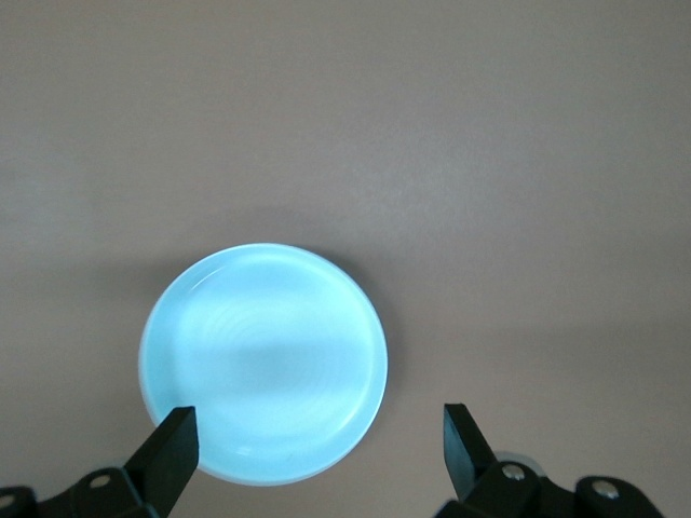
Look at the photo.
The side offset from the fingertips to the plate near (x=265, y=362) works out to 53 millimeters left.
The plate near (x=265, y=362) lies at roughly 330 millimeters from the camera.
